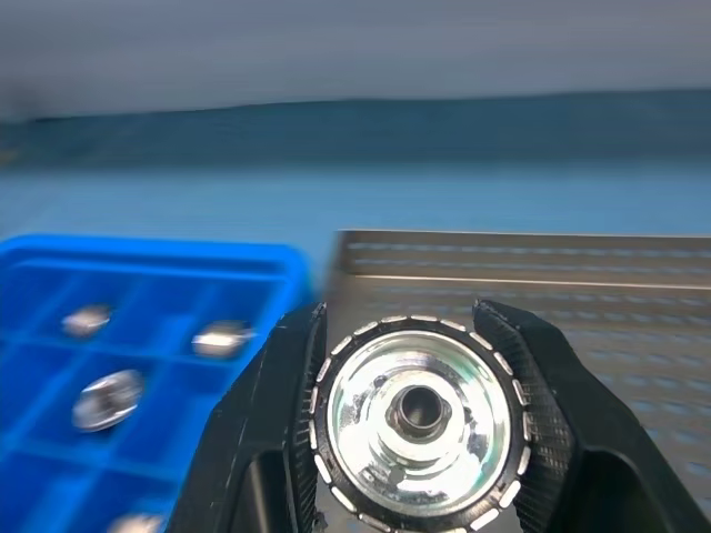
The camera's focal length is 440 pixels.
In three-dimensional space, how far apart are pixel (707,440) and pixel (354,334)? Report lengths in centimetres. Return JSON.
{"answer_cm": 23.5}
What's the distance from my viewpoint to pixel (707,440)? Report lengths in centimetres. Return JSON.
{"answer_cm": 21.9}
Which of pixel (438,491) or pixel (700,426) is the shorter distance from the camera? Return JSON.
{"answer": "pixel (438,491)"}
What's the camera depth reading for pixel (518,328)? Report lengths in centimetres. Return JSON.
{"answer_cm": 8.3}
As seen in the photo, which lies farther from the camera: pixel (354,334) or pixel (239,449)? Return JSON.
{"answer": "pixel (354,334)"}
